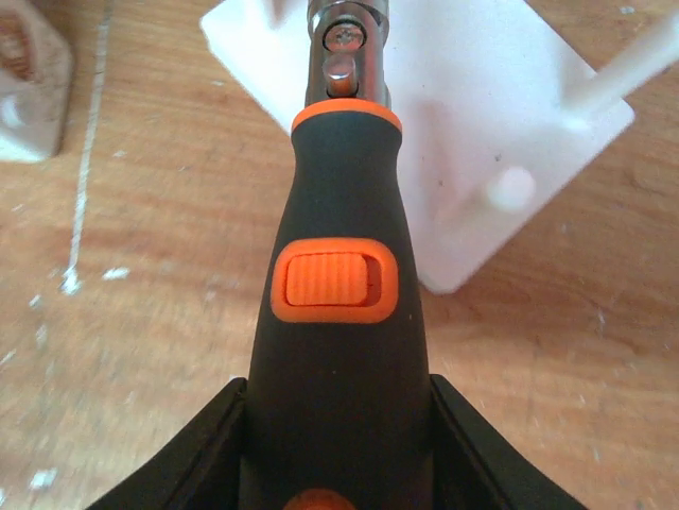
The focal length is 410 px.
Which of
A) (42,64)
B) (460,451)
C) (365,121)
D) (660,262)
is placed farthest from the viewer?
(660,262)

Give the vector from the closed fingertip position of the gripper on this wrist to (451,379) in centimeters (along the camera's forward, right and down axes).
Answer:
(8.0, 4.8, 2.1)

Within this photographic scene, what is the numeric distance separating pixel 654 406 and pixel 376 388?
0.583ft

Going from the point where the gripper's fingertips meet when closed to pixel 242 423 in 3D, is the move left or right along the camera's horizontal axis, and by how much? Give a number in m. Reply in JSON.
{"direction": "left", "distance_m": 0.017}

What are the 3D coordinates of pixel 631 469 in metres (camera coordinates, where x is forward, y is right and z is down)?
(0.174, 0.126, 0.092)

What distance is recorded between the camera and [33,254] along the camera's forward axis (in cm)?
17.5

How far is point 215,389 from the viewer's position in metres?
0.171

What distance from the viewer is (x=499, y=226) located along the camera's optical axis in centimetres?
17.1

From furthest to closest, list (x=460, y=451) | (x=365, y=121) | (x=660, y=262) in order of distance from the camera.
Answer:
(x=660, y=262)
(x=365, y=121)
(x=460, y=451)

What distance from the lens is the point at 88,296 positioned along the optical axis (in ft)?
0.571

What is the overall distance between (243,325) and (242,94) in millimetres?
105

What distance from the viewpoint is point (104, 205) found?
0.590 ft

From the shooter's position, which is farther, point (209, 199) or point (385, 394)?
point (209, 199)

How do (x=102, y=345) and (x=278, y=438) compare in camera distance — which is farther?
(x=102, y=345)

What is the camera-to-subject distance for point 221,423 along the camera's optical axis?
6.9 cm

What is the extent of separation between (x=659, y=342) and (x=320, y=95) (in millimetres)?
189

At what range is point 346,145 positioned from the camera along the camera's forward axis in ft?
0.276

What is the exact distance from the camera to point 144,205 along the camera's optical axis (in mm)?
181

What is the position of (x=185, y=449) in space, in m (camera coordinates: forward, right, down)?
(0.061, -0.023, 0.029)

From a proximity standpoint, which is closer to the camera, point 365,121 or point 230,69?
point 365,121

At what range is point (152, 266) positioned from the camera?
0.581 ft

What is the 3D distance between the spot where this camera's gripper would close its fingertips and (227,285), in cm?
9.6

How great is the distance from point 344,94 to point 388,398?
0.063 metres

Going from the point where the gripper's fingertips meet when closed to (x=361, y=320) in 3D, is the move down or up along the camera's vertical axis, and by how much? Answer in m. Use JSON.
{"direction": "up", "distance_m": 0.021}

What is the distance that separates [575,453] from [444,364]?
6.7cm

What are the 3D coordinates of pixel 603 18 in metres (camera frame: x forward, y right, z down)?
(0.204, 0.134, -0.117)

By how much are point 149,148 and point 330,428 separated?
0.163 meters
